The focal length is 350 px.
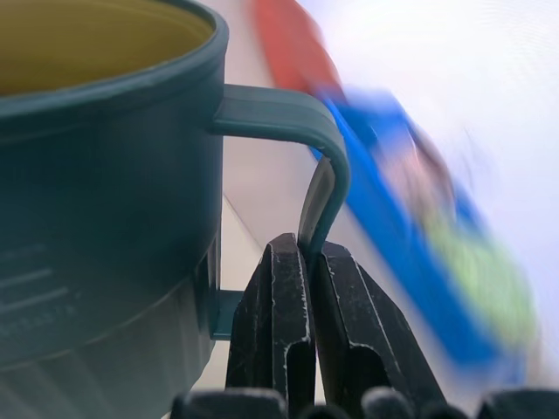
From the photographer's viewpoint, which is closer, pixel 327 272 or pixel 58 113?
pixel 58 113

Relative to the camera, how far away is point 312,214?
73mm

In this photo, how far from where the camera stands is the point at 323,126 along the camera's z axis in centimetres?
6.5

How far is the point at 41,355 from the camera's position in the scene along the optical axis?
0.229 ft

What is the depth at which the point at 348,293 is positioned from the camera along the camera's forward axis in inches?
2.62

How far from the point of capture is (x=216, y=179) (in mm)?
75

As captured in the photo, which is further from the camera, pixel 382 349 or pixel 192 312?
pixel 192 312

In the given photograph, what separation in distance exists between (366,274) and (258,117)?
38 mm

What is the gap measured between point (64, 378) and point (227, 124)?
6.7 cm

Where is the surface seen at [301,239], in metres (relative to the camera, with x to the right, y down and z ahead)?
(0.006, 0.007, 0.079)

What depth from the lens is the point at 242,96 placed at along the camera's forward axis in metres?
0.07

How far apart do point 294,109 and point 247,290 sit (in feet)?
0.12

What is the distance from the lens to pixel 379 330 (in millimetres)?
61

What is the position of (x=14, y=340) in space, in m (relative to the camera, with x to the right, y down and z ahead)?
(-0.050, 0.025, 0.066)

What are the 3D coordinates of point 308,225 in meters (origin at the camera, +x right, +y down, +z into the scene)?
(0.007, 0.004, 0.075)

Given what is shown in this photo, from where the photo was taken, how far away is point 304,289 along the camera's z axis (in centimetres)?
6.7

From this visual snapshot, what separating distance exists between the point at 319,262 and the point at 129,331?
0.04 m

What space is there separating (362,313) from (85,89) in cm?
5.8

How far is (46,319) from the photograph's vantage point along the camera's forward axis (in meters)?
0.07

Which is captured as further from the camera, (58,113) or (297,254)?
(297,254)
